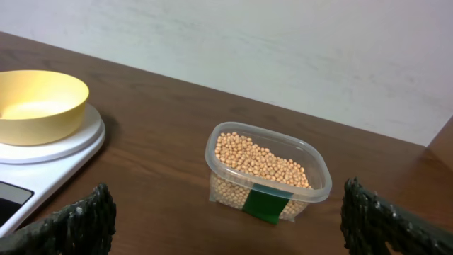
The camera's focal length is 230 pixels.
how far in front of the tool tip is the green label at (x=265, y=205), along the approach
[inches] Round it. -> ~6 inches
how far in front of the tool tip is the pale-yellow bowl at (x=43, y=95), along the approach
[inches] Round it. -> ~9 inches
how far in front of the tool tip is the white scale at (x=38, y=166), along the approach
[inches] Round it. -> ~6 inches
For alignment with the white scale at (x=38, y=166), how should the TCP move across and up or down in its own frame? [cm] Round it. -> 21 centimeters left, 8 centimeters down
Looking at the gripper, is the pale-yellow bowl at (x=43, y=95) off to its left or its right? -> left
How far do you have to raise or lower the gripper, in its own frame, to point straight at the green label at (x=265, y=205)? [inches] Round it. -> 5 inches down
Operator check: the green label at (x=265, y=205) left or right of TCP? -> right
